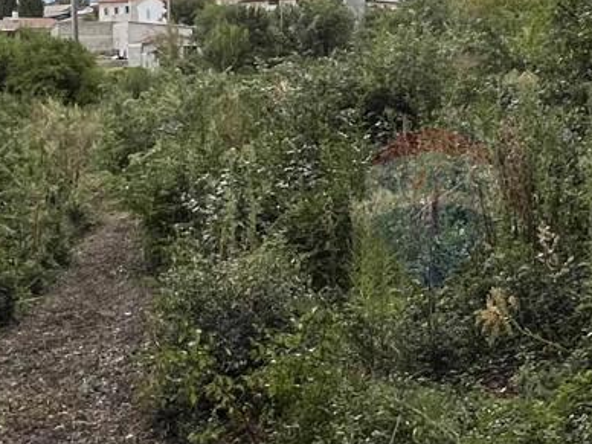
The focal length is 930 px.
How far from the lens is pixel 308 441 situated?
12.4 feet

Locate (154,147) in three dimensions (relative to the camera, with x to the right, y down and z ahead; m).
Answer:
(-1.37, -0.75, 9.67)

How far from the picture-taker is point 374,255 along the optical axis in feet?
16.2

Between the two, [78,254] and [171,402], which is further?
[78,254]

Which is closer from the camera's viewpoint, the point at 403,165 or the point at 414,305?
the point at 414,305

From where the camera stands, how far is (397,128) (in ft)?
29.5

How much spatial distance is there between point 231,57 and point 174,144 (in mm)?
9792

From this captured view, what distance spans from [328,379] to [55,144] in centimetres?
776

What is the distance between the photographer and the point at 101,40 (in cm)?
5030

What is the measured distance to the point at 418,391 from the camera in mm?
3903

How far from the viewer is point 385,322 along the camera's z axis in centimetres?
451

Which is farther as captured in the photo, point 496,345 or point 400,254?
point 400,254

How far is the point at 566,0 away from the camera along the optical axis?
910 cm

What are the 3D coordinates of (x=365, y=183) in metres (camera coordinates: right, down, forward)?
(0.49, -0.26, 6.40)

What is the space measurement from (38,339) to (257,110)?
342cm

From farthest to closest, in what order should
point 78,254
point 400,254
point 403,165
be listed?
point 78,254
point 403,165
point 400,254

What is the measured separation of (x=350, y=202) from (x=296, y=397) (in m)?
2.35

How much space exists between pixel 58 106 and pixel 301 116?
6.24 metres

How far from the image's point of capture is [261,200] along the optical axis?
6.45 metres

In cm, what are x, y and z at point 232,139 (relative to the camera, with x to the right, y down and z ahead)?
(-54, -75, 864)

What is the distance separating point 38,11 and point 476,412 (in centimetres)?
4890

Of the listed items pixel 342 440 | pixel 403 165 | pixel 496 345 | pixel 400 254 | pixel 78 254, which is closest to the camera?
pixel 342 440

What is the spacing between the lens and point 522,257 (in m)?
4.79
